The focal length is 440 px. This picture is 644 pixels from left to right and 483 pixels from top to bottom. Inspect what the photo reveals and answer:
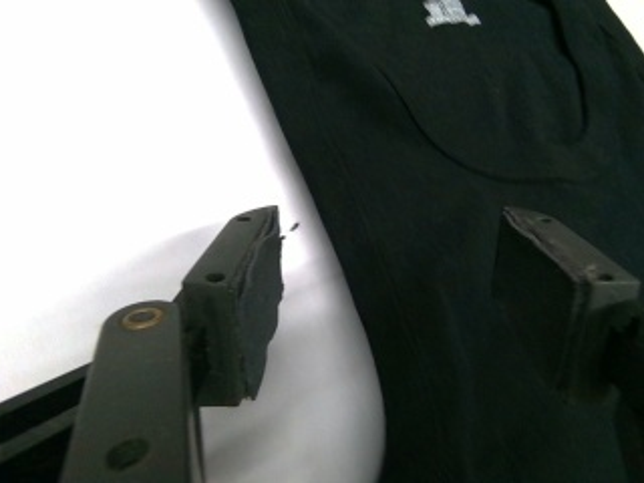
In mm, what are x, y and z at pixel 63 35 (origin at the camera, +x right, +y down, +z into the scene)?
(-72, -58, 129)

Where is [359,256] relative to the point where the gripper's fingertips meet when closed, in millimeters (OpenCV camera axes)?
(-9, 2, 14)

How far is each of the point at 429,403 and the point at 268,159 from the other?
0.273 feet

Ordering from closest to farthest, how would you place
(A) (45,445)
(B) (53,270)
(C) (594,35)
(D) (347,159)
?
1. (A) (45,445)
2. (B) (53,270)
3. (D) (347,159)
4. (C) (594,35)

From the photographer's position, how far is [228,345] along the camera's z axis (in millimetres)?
77

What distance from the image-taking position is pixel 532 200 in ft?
0.510

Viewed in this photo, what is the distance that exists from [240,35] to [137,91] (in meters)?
0.041

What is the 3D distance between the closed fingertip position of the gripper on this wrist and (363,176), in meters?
0.034

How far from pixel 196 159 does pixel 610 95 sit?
193 millimetres

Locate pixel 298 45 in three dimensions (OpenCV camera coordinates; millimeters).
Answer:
(-7, -64, 143)

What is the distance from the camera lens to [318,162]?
0.131 m

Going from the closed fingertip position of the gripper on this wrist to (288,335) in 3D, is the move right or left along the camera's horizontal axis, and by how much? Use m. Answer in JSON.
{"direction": "left", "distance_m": 0.029}

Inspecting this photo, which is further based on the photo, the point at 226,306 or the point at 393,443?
the point at 393,443

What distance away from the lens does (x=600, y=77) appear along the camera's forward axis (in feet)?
0.653

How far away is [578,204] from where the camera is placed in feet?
0.534

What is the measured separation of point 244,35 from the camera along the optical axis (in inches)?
5.53

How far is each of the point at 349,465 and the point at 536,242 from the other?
2.73 inches

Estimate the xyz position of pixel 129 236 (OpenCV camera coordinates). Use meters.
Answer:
(-0.047, -0.001, 0.113)

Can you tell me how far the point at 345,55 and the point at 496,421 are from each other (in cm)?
12.5

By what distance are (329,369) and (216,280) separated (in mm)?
49

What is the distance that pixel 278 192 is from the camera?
0.129 m

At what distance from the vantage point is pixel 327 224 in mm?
127

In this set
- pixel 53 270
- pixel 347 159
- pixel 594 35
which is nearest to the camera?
pixel 53 270

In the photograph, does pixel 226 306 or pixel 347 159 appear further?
pixel 347 159

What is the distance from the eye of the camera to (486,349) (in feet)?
0.412

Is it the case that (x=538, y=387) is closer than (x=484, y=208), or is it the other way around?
(x=538, y=387)

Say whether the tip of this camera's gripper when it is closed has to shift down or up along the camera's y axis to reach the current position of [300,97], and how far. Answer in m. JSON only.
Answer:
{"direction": "up", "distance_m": 0.047}
